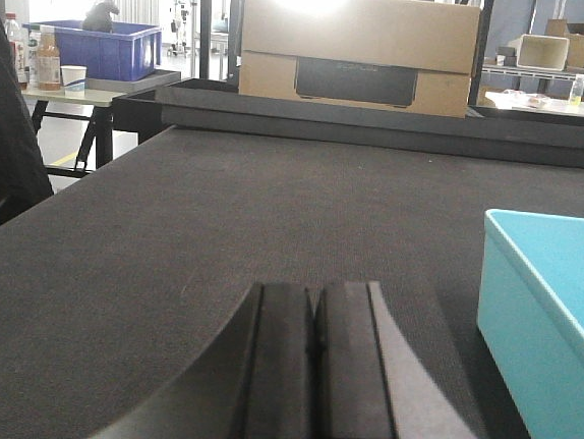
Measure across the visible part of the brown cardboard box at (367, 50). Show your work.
True size ~ 49.2 cm
Opposite edges: (242, 37), (472, 62)
Size in pixels = sqrt((472 - 242)**2 + (62 - 37)**2) = 231 px
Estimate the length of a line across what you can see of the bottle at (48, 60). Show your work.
True size ~ 20.7 cm
Opposite edges: (47, 25), (49, 89)
Size in pixels = sqrt((49 - 47)**2 + (89 - 25)**2) = 64 px
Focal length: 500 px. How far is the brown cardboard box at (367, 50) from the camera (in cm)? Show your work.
Distance = focal length * true size / size in pixels = 500 * 49.2 / 231 = 106.5 cm
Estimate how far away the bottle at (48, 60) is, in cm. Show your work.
Distance = focal length * true size / size in pixels = 500 * 20.7 / 64 = 161.7 cm
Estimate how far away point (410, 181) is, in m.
0.825
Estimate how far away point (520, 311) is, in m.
0.329
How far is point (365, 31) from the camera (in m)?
1.077
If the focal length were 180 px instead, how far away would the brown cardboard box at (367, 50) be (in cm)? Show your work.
Distance = focal length * true size / size in pixels = 180 * 49.2 / 231 = 38.3 cm
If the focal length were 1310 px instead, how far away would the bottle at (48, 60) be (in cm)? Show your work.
Distance = focal length * true size / size in pixels = 1310 * 20.7 / 64 = 423.7 cm
